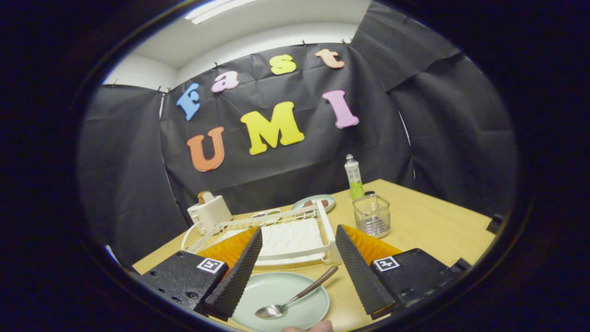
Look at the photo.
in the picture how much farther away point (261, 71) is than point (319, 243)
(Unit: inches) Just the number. 20.1
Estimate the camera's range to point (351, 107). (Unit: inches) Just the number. 34.0
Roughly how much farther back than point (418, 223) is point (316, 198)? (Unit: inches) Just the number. 18.7
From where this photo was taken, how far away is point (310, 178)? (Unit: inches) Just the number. 35.3
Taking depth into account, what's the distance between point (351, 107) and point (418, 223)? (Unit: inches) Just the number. 34.5
